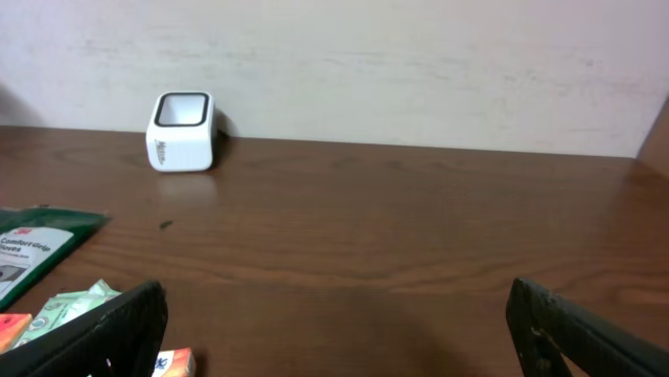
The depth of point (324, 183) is 49.1 centimetres.
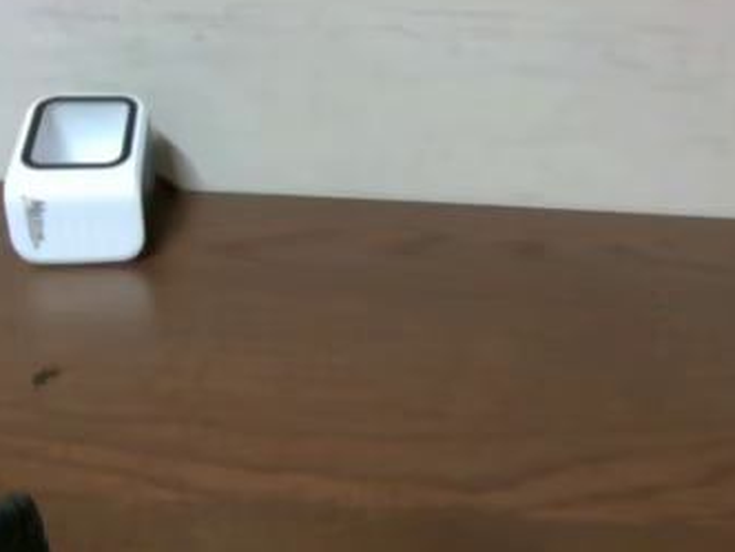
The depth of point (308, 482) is 33.0 centimetres.
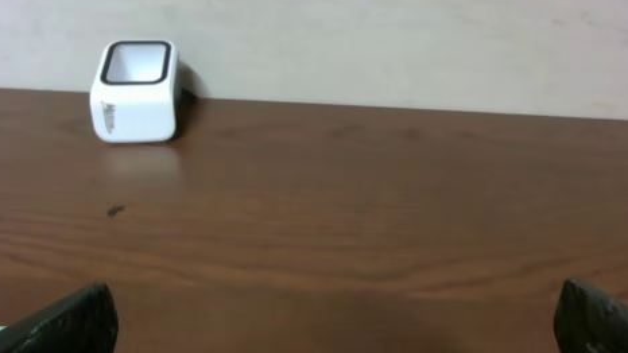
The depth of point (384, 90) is 57.9 centimetres.
